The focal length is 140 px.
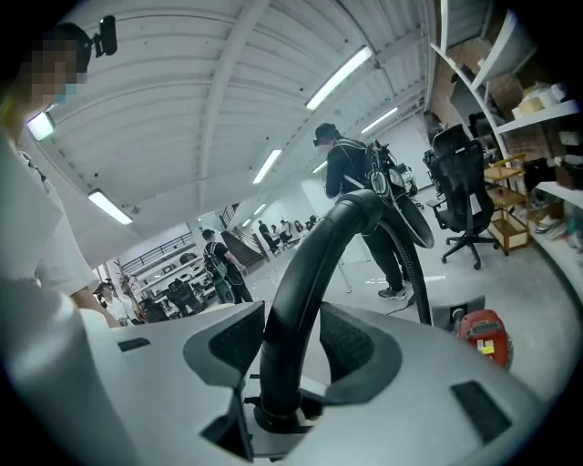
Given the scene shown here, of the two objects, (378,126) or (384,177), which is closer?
(384,177)

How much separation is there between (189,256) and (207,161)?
233.2 cm

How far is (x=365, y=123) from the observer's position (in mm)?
3039

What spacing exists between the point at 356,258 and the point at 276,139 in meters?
2.906

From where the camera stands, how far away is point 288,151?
121.96 inches

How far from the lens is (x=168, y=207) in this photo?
8.801 feet

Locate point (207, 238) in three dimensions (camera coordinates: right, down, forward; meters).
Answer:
(-1.382, 0.031, 2.090)

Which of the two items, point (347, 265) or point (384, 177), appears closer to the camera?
point (384, 177)

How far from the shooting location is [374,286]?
1375 millimetres

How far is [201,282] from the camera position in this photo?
2.999 m

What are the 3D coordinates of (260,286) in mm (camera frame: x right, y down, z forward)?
(-811, 1311, 3514)

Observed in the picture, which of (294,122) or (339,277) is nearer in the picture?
(339,277)

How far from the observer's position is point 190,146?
1626mm

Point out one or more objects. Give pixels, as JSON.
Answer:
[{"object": "vacuum cleaner", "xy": [481, 335]}]

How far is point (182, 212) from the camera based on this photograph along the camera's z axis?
10.819 feet

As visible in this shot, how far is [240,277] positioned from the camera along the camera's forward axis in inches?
83.75

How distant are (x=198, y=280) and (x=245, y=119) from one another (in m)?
3.548

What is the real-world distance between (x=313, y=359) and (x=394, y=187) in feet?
4.836
